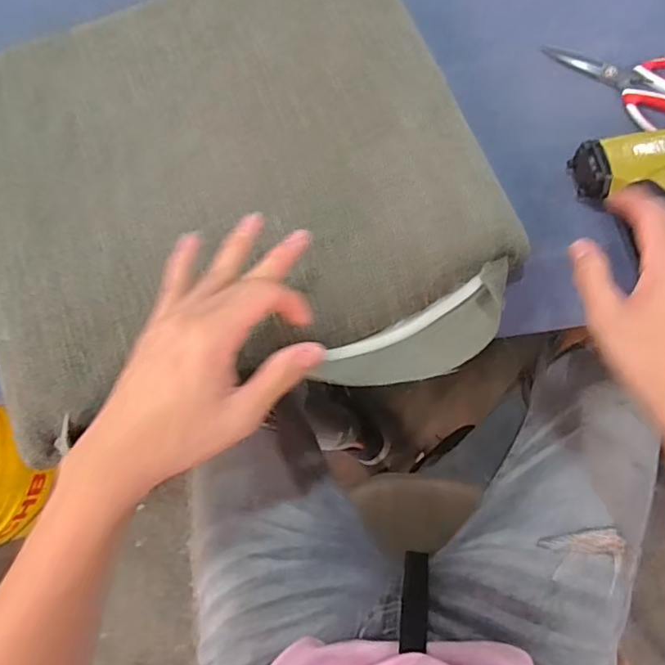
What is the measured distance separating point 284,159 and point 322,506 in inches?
14.02

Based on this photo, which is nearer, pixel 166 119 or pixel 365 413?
pixel 166 119

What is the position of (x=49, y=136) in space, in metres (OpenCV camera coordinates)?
(-0.234, -0.166, 0.460)

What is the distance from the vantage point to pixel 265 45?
0.466 m

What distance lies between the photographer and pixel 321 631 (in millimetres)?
470

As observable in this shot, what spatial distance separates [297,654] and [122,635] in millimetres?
847

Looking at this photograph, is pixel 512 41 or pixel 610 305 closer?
pixel 610 305

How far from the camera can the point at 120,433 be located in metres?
0.314

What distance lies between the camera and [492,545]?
50.9 cm

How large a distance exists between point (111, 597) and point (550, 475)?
100.3 centimetres

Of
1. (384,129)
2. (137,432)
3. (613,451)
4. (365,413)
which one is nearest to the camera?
(137,432)

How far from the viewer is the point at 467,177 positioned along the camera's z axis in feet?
1.394

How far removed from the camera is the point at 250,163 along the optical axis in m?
0.445

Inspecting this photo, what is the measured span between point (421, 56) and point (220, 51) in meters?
0.178

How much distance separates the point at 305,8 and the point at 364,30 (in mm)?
60

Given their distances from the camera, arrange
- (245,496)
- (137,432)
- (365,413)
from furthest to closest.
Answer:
1. (365,413)
2. (245,496)
3. (137,432)

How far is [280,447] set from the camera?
1.929 ft

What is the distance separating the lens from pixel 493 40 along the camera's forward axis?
52.4 centimetres

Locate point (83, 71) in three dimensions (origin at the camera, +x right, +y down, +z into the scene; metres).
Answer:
(-0.217, -0.231, 0.477)

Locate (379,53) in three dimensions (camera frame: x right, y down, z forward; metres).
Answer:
(0.042, -0.246, 0.451)

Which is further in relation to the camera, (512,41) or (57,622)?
(512,41)

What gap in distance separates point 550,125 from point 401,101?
0.540 feet

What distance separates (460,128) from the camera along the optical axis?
432 mm
